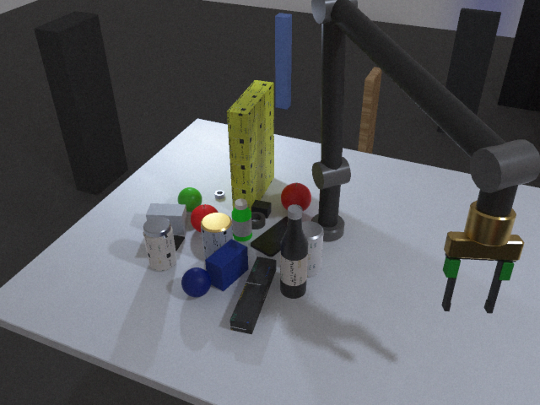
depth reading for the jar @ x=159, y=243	4.1 feet
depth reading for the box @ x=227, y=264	4.0 feet
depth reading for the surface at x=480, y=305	3.9 feet
